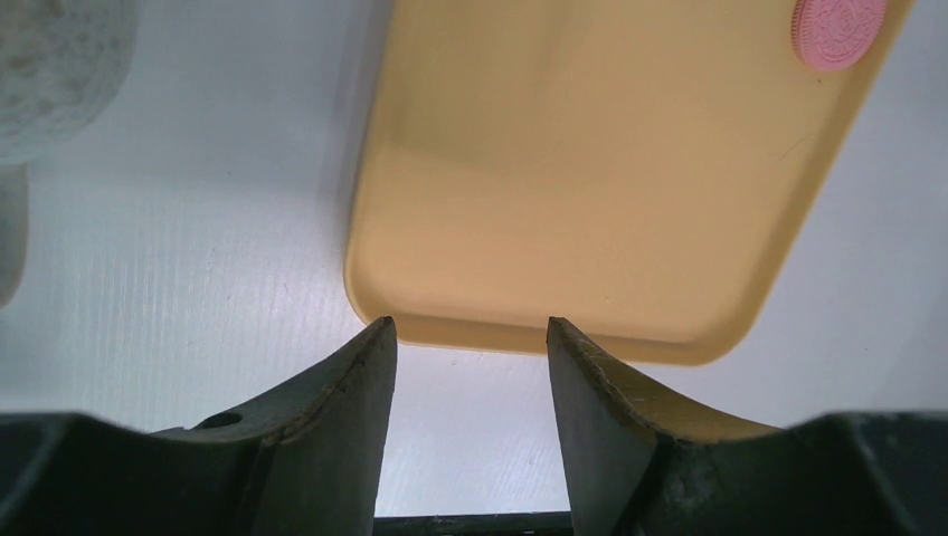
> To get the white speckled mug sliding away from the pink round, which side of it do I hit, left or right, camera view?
right
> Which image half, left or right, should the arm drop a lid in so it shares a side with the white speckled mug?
left
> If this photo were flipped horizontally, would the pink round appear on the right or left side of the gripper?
left
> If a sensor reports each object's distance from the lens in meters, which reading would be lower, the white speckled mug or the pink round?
the white speckled mug
